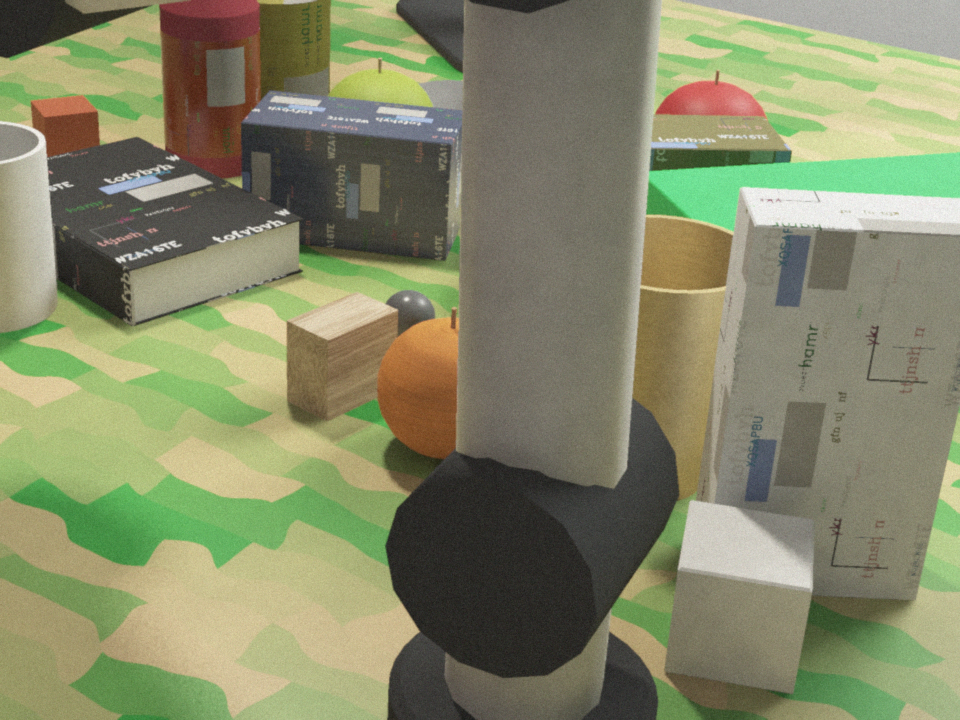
Q: Next, the distance between the block located at (338, 354) and the cube located at (741, 597).
A: Approx. 259 mm.
Q: Depth estimate for the cube located at (741, 597), please.
A: Approx. 595 mm.
Q: Distance of the box located at (358, 171) from the lens?
A: Approx. 941 mm.
Q: Assess if the surface at (784, 391) is at a larger distance from the camera than the block located at (338, 354).
A: No.
Q: Find the depth of the surface at (799, 406).
A: Approx. 626 mm.
Q: Checking: how far is the surface at (17, 555) from my camera right now?
A: Approx. 665 mm.
Q: What is the distance between the camera and the surface at (413, 510)?
A: Approx. 495 mm.
Q: What's the camera's distance to the surface at (569, 526)?
A: Approx. 474 mm.
